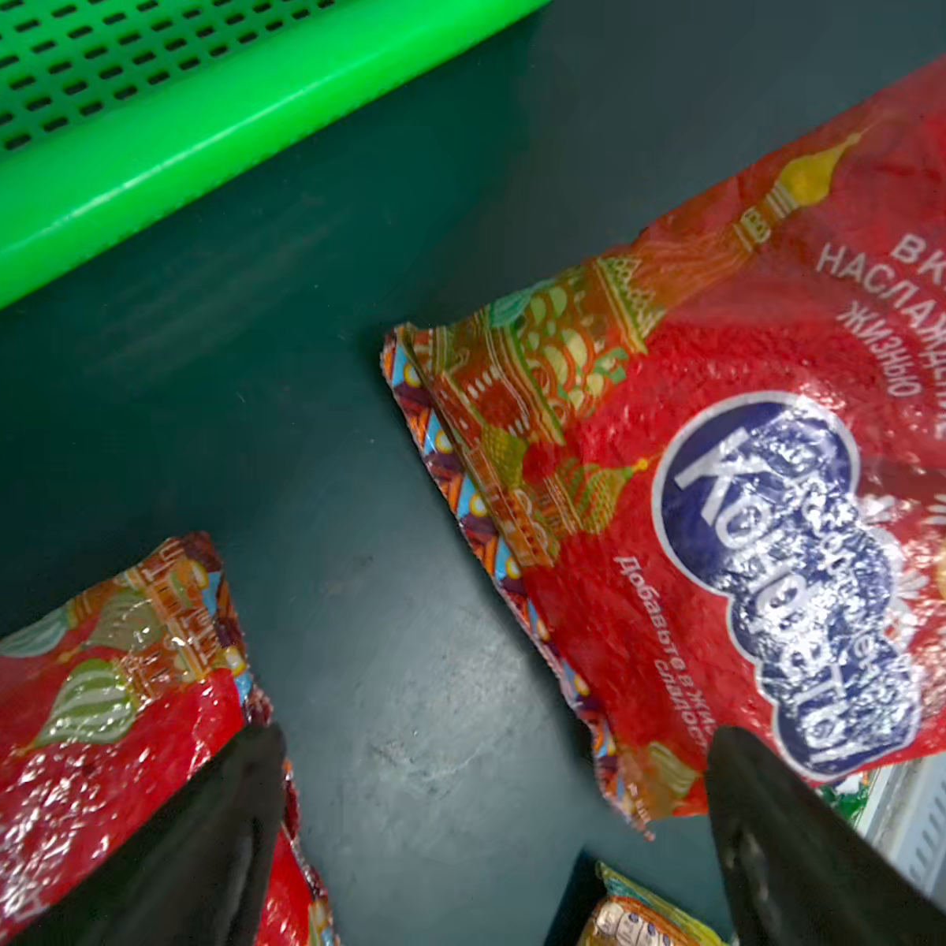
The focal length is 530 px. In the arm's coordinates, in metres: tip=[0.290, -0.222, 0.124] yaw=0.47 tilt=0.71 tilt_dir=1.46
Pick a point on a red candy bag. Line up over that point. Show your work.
Red candy bag: pixel (895, 425)
Going straight down, the gripper lands at: (371, 637)
Gap right in the picture ≈ 0.110 m
Gap up in the picture ≈ 0.063 m
Picture right, in the arm's axes = (cos(yaw), sin(yaw)) = (cos(0.47), sin(0.47)) = (0.892, 0.453)
Picture up, in the arm's axes = (-sin(yaw), cos(yaw)) = (-0.453, 0.892)
Move = gap right · picture right + gap up · picture up = 0.110 · (0.892, 0.453) + 0.063 · (-0.453, 0.892) = (0.070, 0.106) m
Target = tip + move = (0.290, -0.222) + (0.070, 0.106) = (0.360, -0.116) m
Length of the move = √(0.070² + 0.106²) = 0.127 m
Lined up before the move (within 0.02 m)? 0.127 ≥ 0.02, so no
